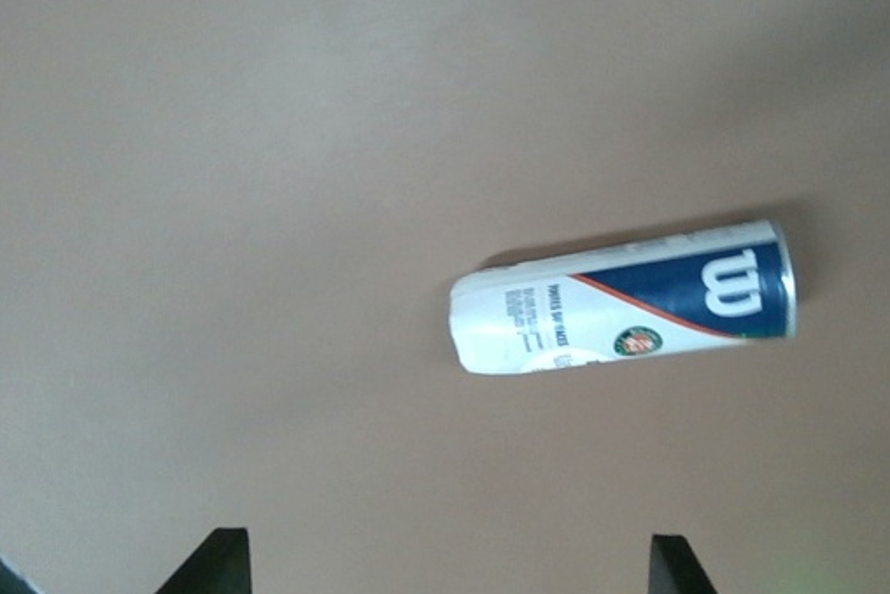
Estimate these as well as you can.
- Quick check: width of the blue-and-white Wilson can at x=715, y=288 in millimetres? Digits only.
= 70
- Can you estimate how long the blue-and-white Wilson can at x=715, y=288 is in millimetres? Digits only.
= 210
